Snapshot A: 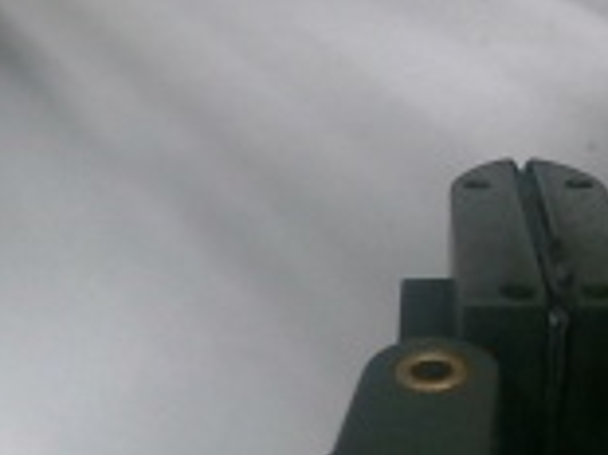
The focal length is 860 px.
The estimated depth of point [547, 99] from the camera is 161 mm.
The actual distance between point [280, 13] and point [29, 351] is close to 82 mm.
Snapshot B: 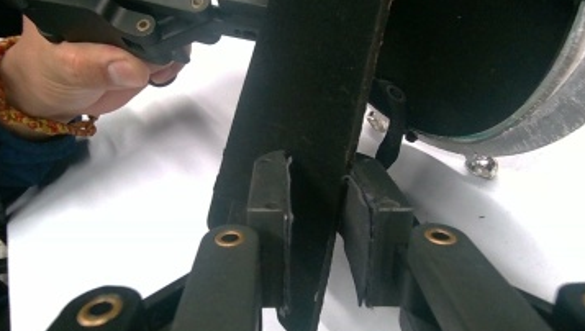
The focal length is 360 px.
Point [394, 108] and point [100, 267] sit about 186 mm from each other.
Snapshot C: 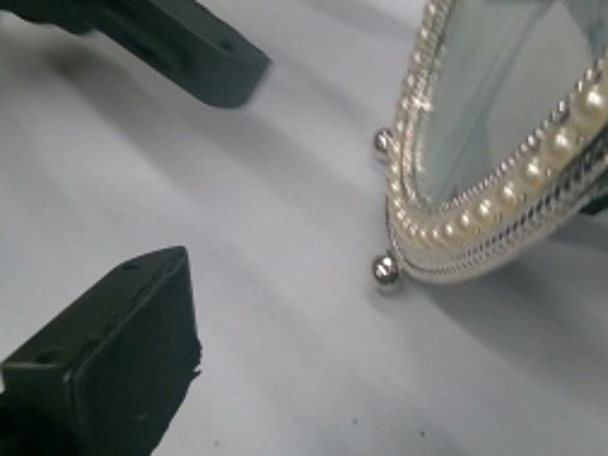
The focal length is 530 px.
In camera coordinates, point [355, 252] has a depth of 177 mm.
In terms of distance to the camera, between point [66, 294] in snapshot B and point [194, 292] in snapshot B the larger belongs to point [66, 294] in snapshot B.
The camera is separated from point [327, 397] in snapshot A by 134 mm.
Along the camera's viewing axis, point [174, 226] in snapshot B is 206 mm out.
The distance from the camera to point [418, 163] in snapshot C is 159 mm.
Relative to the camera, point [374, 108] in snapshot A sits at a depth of 164 mm.
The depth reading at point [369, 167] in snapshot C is 199 mm.
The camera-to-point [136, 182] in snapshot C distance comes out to 208 mm.
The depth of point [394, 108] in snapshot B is 140 mm.
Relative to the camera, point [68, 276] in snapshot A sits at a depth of 151 mm.
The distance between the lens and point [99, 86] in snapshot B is 183 mm.
